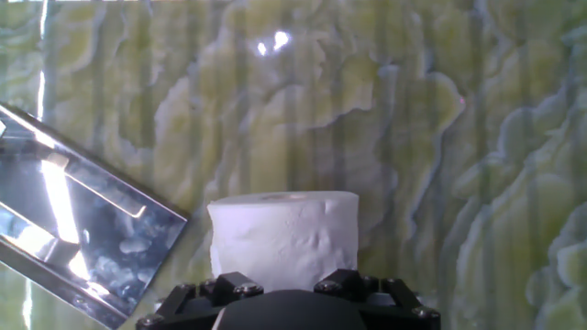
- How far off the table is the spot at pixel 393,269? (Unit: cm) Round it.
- 0 cm.
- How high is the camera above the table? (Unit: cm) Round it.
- 34 cm.
